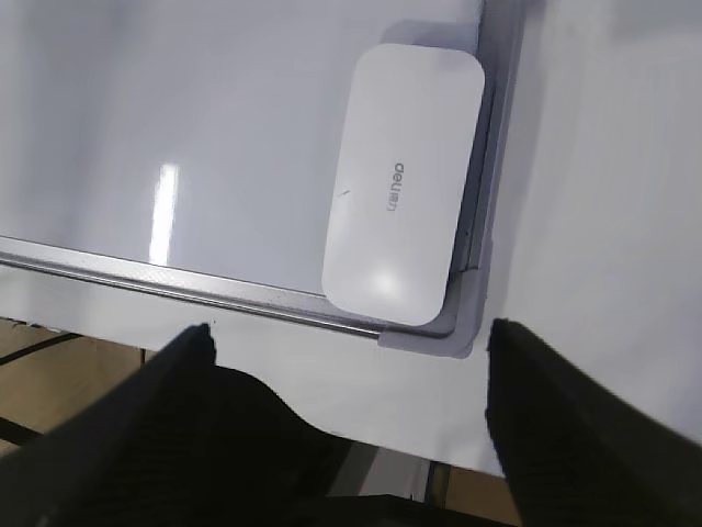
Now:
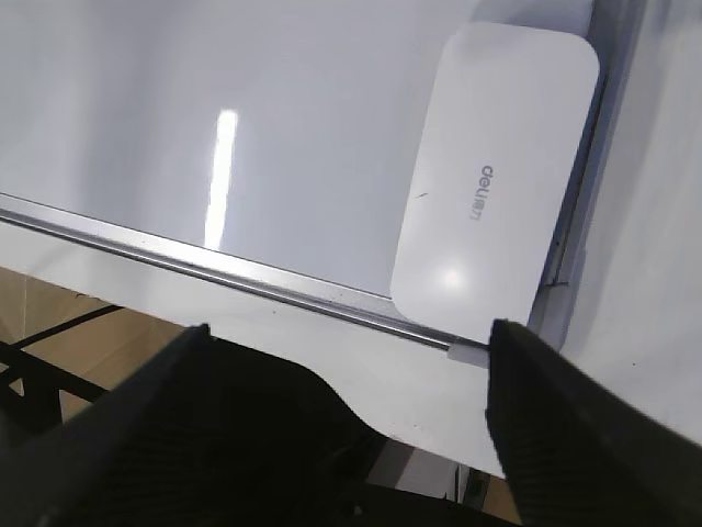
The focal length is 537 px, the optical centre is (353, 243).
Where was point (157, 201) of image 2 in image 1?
[96, 220]
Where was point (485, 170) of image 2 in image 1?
[397, 167]
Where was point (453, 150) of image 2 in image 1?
[369, 152]
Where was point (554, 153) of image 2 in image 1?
[453, 150]
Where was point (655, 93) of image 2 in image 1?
[536, 101]
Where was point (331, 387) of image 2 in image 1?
[273, 388]
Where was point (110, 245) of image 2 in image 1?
[49, 266]
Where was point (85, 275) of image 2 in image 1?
[23, 298]
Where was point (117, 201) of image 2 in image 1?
[56, 222]
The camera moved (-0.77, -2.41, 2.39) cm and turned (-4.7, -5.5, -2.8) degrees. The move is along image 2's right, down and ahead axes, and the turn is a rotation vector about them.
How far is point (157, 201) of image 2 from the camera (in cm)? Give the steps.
Match in image 1: (96, 220)
Lens distortion: small
With the camera's turn undone = (96, 220) rotated by (4.7, 5.5, 2.8) degrees = (157, 166)
Parallax in y = 166 - 201 = -35 px
Pixels from centre = 166 - 243 = -77 px
Depth = (focal length * move down - pixels from centre * move ahead) / parallax = (537 * (-2.41) - (-77) * 2.39) / (-35) = (-1294.17 - (-184.03)) / (-35) = -1110.14 / (-35) = 31.7 cm
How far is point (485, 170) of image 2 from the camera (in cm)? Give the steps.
Match in image 1: (397, 167)
Lens distortion: small
With the camera's turn undone = (397, 167) rotated by (4.7, 5.5, 2.8) degrees = (455, 124)
Parallax in y = 124 - 170 = -46 px
Pixels from centre = 124 - 243 = -119 px
Depth = (focal length * move down - pixels from centre * move ahead) / parallax = (537 * (-2.41) - (-119) * 2.39) / (-46) = (-1294.17 - (-284.41)) / (-46) = -1009.76 / (-46) = 22.0 cm
